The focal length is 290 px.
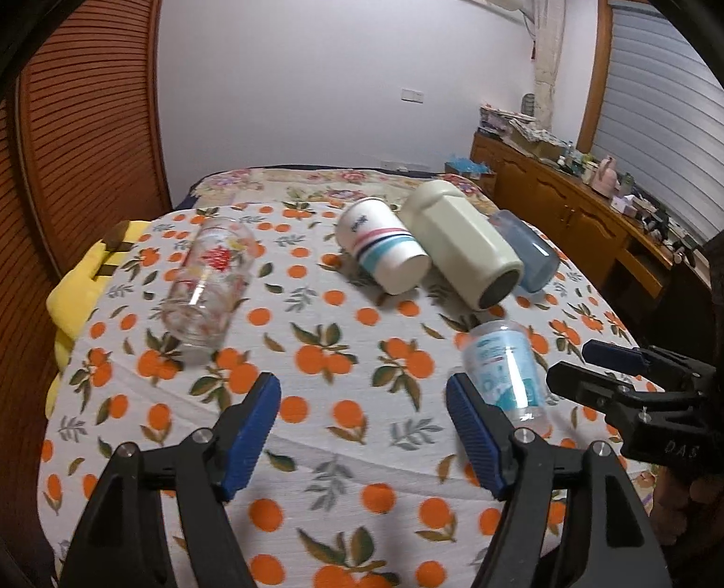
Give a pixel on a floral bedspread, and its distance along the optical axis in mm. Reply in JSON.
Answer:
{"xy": [330, 179], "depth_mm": 1260}

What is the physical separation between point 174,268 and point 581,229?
1682 mm

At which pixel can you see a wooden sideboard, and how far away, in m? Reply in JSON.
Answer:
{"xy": [579, 211], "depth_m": 1.181}

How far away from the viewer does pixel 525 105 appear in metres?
1.789

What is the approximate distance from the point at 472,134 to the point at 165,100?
2.424m

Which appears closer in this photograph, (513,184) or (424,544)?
(424,544)

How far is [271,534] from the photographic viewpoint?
0.115 m

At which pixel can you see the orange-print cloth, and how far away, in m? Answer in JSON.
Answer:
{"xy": [349, 460], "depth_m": 0.159}

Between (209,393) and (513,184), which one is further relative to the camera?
(513,184)

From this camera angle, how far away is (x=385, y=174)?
1.389m

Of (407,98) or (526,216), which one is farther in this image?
(407,98)

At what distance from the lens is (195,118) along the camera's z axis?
5.014ft

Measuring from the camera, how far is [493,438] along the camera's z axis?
0.238 ft

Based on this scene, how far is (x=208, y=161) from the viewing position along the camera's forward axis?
178.3 centimetres

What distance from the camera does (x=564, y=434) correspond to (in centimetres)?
17.7

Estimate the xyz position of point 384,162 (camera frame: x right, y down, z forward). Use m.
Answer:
(0.178, -1.045, 2.123)

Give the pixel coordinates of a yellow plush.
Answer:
(81,291)

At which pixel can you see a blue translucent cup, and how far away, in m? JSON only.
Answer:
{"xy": [527, 256], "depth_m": 0.295}

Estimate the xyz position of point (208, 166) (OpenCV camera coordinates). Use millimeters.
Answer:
(-1164, -976, 1812)

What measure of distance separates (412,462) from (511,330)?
0.352 feet

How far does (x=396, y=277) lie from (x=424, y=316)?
0.046m

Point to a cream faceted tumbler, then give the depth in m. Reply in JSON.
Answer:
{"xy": [461, 244], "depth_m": 0.256}

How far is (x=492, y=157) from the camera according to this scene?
6.100 ft
